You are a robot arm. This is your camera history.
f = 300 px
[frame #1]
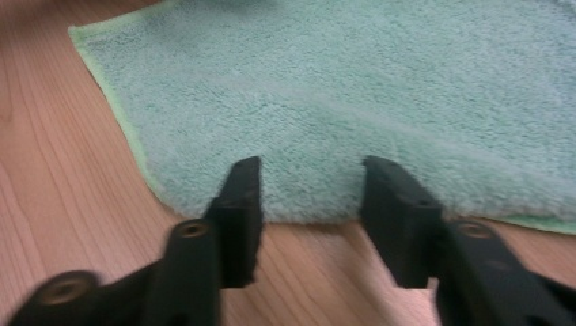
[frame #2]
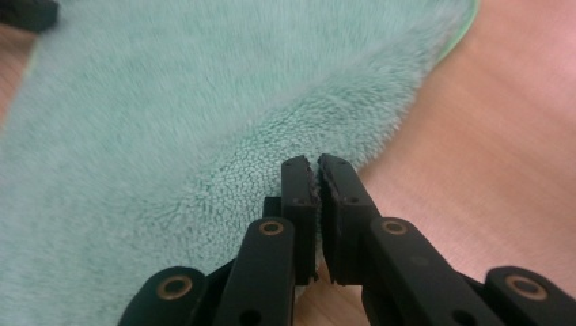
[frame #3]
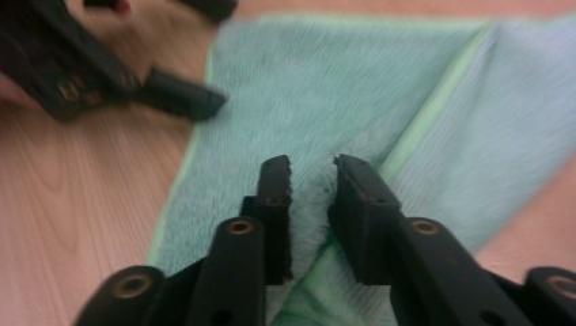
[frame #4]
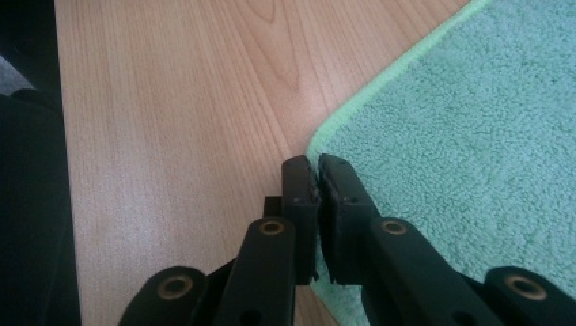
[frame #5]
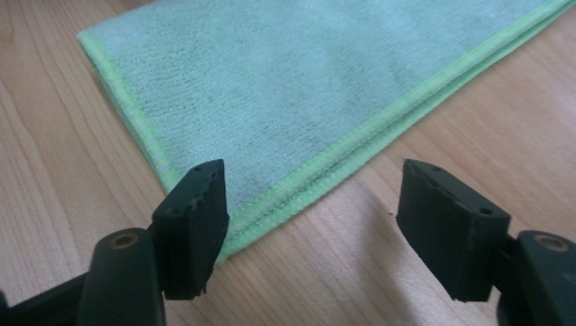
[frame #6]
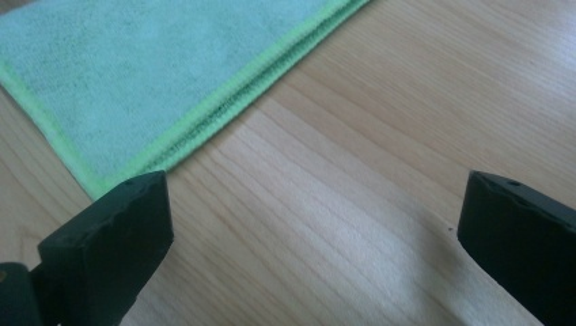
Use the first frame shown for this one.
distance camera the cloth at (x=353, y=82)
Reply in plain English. Looks like 0.154 m.
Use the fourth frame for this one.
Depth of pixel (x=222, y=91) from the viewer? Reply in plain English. Roughly 0.130 m.
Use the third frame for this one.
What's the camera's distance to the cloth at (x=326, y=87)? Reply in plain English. 0.154 m or so.
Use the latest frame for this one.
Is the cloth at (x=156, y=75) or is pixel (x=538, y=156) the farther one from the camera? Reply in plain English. The cloth at (x=156, y=75) is the farther one.
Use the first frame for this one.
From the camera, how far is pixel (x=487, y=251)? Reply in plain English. Pixel (x=487, y=251) sits about 0.060 m away.
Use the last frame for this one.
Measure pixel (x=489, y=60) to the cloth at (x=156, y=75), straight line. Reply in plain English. I'd say 0.159 m.
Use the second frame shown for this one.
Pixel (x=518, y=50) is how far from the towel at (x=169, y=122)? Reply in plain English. Estimated: 0.165 m.
